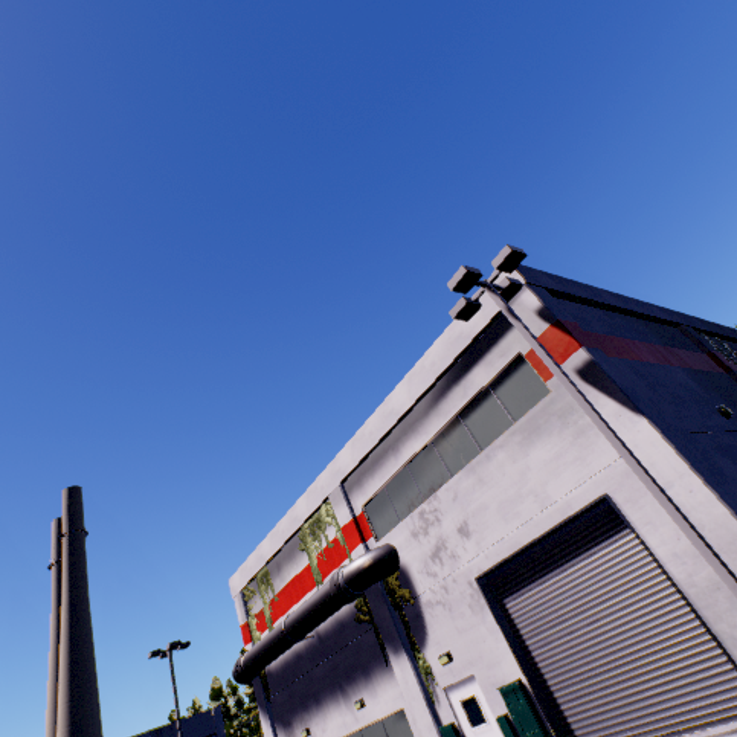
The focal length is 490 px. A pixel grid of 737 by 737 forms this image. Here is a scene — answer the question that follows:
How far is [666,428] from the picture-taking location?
1205cm

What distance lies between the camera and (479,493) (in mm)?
15458

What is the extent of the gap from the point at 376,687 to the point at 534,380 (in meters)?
12.7

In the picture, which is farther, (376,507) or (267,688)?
(267,688)

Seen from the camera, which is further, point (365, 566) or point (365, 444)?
point (365, 444)

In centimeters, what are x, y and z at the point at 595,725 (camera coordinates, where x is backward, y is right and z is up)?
(-1303, 541, -861)

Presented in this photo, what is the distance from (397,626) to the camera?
17617 millimetres

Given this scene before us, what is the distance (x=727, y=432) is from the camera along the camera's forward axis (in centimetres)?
1496

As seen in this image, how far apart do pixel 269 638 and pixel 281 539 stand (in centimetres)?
406

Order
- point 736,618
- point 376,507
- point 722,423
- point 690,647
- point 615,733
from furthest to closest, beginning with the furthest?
point 376,507
point 722,423
point 615,733
point 690,647
point 736,618

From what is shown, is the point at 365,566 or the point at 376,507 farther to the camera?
the point at 376,507

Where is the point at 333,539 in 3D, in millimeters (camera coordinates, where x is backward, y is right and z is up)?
(-20845, -1564, -7093)

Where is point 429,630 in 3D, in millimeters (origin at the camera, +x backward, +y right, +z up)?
(-16707, 1880, -8470)

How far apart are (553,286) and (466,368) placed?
11.9 ft

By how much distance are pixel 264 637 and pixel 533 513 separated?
15104 millimetres

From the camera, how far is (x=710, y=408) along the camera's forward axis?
15.8 m

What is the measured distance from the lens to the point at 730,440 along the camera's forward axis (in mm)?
14619

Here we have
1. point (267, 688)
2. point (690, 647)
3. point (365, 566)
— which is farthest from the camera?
point (267, 688)

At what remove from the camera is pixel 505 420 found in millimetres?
15025

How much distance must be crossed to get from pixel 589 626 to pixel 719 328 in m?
18.4

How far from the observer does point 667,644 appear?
11.9 metres

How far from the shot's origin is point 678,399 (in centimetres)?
1482

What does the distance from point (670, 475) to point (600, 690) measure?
5.74 metres
